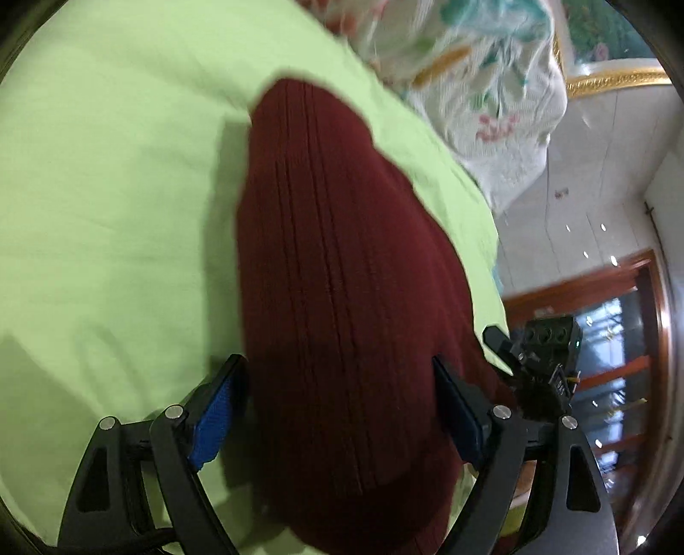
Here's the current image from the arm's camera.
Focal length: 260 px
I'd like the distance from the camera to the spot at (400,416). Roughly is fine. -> 77 millimeters
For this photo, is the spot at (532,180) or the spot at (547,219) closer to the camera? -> the spot at (532,180)
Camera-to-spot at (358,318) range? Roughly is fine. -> 84 millimeters
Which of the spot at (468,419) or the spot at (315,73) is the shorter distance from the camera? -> the spot at (468,419)
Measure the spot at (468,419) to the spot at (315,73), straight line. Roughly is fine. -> 259 millimeters
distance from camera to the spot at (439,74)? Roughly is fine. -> 288 millimeters
